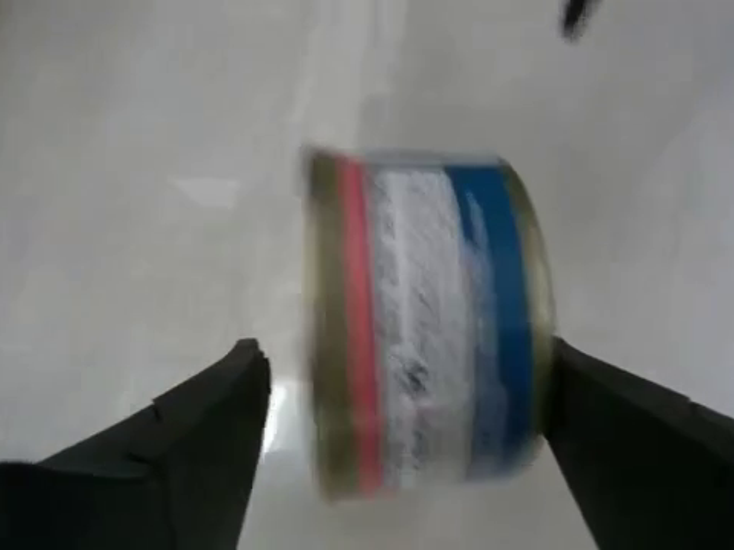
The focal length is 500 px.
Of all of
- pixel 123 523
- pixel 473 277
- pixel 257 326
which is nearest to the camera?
pixel 123 523

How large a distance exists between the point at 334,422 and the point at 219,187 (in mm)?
133

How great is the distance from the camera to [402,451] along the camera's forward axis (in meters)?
0.089

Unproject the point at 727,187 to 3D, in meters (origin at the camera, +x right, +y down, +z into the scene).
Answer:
(0.132, -0.032, 0.184)

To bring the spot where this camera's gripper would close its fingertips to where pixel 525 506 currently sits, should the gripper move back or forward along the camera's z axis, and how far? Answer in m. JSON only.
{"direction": "forward", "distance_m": 0.045}

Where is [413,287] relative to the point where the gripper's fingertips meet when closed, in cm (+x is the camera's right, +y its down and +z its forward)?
(0.1, -1.8, -2.2)

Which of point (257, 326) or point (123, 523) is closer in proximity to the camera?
point (123, 523)

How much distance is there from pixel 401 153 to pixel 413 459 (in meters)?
0.131

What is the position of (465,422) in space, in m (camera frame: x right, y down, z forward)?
(0.018, 0.027, 0.089)

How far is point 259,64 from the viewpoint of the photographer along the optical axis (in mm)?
209

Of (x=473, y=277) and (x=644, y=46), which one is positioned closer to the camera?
(x=473, y=277)

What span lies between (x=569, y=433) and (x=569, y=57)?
0.556ft

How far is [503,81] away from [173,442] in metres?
0.189

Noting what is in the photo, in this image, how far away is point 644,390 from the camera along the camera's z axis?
7.9cm

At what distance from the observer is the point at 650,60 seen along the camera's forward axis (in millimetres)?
202

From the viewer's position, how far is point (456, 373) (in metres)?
0.087

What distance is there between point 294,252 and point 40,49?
0.156 metres

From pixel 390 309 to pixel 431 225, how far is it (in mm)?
18

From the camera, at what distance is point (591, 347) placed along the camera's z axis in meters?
0.168

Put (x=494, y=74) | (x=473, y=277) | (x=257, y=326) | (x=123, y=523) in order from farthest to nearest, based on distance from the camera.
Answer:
(x=494, y=74)
(x=257, y=326)
(x=473, y=277)
(x=123, y=523)

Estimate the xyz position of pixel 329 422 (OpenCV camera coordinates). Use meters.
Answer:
(-0.007, 0.026, 0.087)

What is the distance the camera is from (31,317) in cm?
18.1

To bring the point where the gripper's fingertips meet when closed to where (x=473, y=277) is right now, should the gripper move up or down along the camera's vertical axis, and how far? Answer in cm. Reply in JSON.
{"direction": "up", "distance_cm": 2.0}

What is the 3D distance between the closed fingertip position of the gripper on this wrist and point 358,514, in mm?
74

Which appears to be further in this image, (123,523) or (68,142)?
(68,142)

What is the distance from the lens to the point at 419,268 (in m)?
0.088

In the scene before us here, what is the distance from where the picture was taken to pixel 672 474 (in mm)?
65
